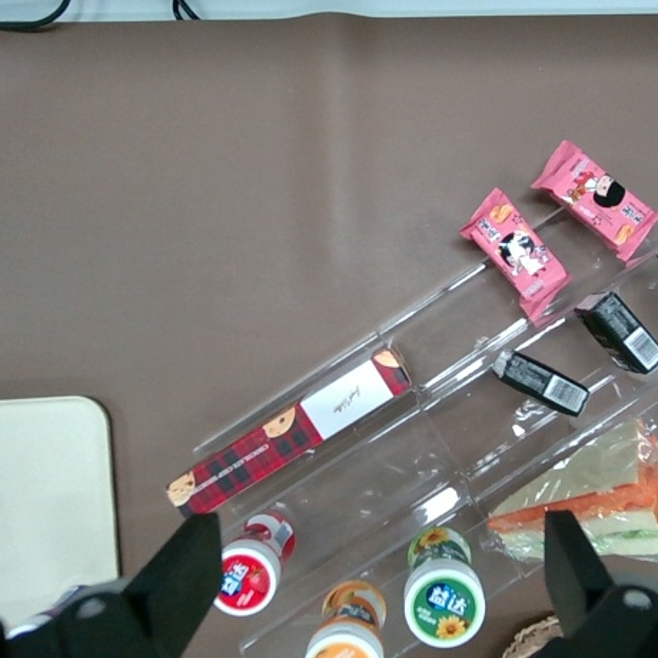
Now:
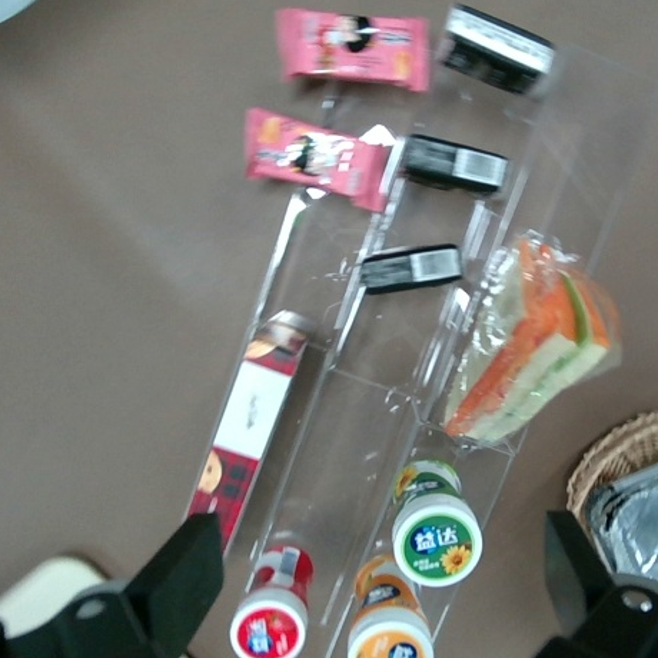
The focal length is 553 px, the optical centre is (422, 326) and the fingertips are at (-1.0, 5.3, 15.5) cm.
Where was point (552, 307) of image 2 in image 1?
[653, 490]
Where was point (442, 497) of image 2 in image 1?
[471, 571]
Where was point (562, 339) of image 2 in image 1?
[652, 518]
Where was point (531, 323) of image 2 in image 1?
[635, 491]
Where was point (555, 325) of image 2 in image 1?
[651, 504]
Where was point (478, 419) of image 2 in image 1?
[524, 530]
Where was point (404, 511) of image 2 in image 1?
[435, 562]
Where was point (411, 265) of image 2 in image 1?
[548, 381]
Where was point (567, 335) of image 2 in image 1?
[656, 517]
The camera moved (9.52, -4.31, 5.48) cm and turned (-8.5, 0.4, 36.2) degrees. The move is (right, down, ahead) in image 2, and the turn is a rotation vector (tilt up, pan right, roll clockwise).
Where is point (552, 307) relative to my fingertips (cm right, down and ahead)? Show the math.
Same point in image 1: (653, 490)
Lens distortion: small
With the camera's turn undone = (653, 490) rotated by (8.5, -0.4, -36.2) degrees = (673, 247)
Disparity in x = 673 − 552 = 121 px
Pixels from centre = 673 − 422 = 251 px
Depth = (focal length × move right − pixels from centre × move ahead) / disparity = (553 × 9.52 − 251 × 5.48) / 121 = (5264.56 − 1375.48) / 121 = 3889.08 / 121 = 32.1 cm
Right of the camera = (x − centre x) × depth / focal length = (552 − 422) × 32.1 / 553 = 7.5 cm
Down from the camera = (y − centre y) × depth / focal length = (307 − 326) × 32.1 / 553 = -1.1 cm
From the fingertips = (right, down, depth) − fingertips = (7.5, -1.1, 32.1) − (-1.0, 5.3, 15.5) = (8.5, -6.4, 16.6) cm
Between the fingers? no
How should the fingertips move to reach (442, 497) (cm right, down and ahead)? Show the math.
Same point in image 1: (471, 571)
Lens distortion: small
With the camera's turn undone = (471, 571) rotated by (8.5, -0.4, -36.2) degrees = (570, 413)
Disparity in x = 570 − 442 = 128 px
Pixels from centre = 570 − 422 = 148 px
Depth = (focal length × move right − pixels from centre × move ahead) / disparity = (553 × 9.52 − 148 × 5.48) / 128 = (5264.56 − 811.04) / 128 = 4453.52 / 128 = 34.8 cm
Right of the camera = (x − centre x) × depth / focal length = (442 − 422) × 34.8 / 553 = 1.3 cm
Down from the camera = (y − centre y) × depth / focal length = (497 − 326) × 34.8 / 553 = 10.8 cm
From the fingertips = (right, down, depth) − fingertips = (1.3, 10.8, 34.8) − (-1.0, 5.3, 15.5) = (2.3, 5.5, 19.3) cm
Between the fingers? no
